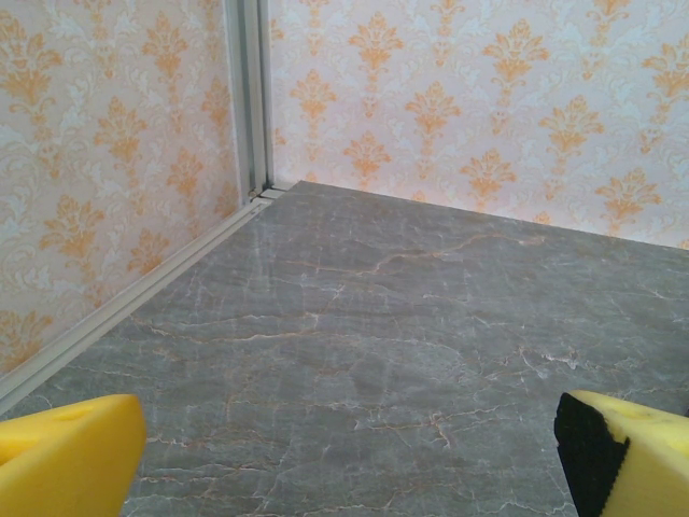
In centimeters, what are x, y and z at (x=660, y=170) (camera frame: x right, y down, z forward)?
(31.7, -8.8, 41.4)

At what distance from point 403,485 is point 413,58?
408mm

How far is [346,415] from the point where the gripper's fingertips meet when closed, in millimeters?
152

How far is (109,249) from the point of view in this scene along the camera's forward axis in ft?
1.238

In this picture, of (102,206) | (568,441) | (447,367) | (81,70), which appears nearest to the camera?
(568,441)

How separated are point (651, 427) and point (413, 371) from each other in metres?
0.199

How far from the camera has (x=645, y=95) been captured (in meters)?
0.392

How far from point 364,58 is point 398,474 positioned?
0.417 meters

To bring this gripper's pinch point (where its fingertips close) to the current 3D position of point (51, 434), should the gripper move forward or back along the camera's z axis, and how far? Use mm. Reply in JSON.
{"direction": "back", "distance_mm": 20}

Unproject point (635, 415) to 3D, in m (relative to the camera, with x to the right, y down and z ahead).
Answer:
(0.054, 0.028, 0.077)

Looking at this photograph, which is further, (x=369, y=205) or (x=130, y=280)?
(x=369, y=205)

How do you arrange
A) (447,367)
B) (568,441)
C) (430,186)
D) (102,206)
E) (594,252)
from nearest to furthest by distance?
(568,441), (447,367), (102,206), (594,252), (430,186)

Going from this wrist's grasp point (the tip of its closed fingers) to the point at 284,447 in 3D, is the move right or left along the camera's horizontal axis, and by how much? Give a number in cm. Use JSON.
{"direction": "left", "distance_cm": 2.9}

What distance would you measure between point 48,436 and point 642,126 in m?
0.501

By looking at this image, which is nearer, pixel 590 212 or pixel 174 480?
pixel 174 480

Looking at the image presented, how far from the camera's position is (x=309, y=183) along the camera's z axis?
52.8 centimetres

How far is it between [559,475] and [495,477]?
32 mm

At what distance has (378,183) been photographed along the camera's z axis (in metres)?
0.526

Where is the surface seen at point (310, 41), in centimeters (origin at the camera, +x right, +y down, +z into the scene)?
(-3.3, -24.7, 47.7)

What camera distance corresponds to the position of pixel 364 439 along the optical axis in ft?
0.732

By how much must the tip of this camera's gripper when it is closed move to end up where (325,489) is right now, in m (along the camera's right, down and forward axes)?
(-0.008, 0.074, 0.106)

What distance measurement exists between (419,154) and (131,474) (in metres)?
0.456

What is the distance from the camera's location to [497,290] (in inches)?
13.57

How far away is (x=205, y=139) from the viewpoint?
472mm

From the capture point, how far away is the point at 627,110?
402 millimetres

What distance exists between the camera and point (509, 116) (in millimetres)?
440

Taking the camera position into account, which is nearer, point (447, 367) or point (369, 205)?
point (447, 367)
